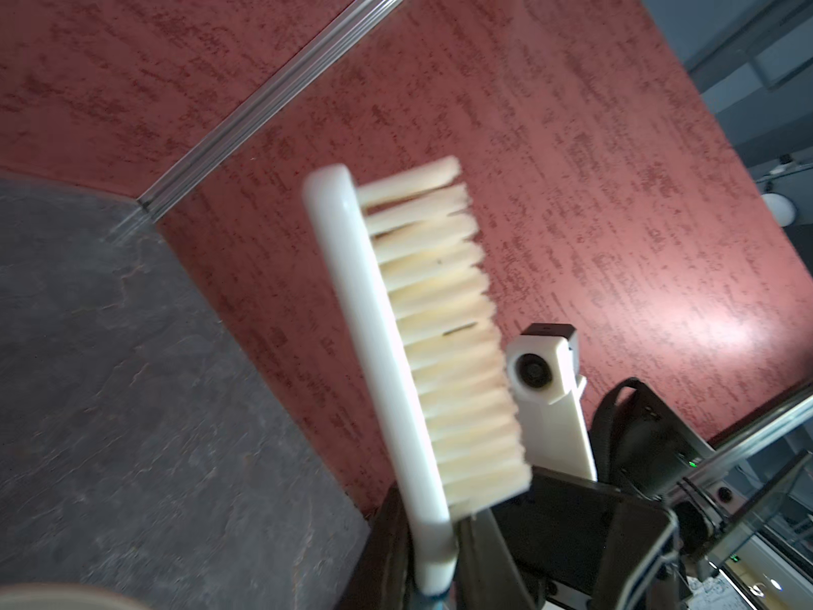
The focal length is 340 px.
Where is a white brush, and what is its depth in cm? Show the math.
Location: (402, 257)
Endpoints: (368, 385), (500, 347)
Apparent span = √((500 − 368)² + (385 − 347)²) = 137 px
Actual span ≈ 3.0 cm
Depth = focal length × actual span ÷ apparent span = 340 × 3.0 ÷ 137 = 7.4 cm
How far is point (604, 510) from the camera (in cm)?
17.1
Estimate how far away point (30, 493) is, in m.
0.29
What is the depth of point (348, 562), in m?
0.56
